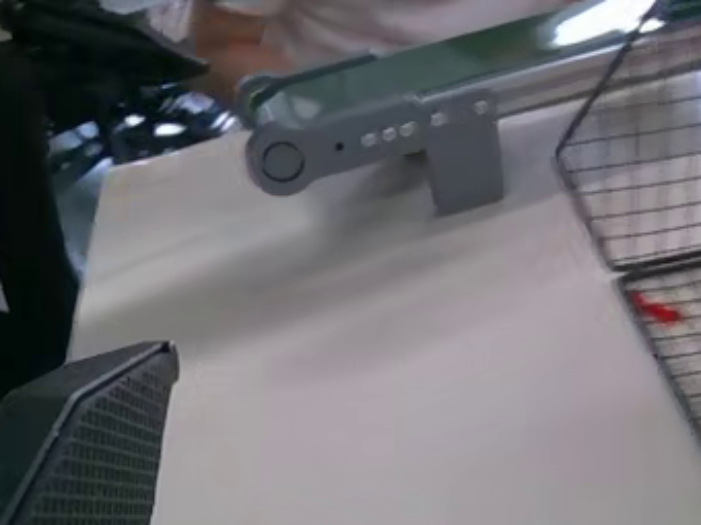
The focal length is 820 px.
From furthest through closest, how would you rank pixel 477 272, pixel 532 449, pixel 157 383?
pixel 477 272, pixel 532 449, pixel 157 383

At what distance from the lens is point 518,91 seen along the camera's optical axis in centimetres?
45.6

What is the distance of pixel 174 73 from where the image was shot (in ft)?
1.10

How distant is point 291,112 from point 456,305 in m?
0.14

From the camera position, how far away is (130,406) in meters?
0.08

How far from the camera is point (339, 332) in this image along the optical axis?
1.257ft

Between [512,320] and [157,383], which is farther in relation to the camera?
[512,320]

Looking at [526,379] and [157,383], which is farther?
[526,379]

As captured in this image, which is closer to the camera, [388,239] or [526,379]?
[526,379]

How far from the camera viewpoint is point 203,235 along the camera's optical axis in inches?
20.03

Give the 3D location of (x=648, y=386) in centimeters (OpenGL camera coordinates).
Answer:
(11.4, -4.7, -30.3)

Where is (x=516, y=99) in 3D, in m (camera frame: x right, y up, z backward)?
(0.093, 0.091, -0.461)

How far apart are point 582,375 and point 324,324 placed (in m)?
0.13

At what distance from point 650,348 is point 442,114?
0.605ft

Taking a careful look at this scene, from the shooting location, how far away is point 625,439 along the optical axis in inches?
11.15

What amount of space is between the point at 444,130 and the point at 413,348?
0.14m

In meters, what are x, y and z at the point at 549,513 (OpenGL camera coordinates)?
(0.066, -0.084, -0.263)

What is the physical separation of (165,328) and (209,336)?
31mm

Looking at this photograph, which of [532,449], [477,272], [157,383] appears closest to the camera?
[157,383]

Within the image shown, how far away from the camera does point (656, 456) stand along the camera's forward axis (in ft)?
0.90

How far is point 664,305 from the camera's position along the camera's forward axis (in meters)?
0.34

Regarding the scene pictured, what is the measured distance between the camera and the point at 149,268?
0.49m

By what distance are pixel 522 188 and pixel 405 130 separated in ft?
0.25
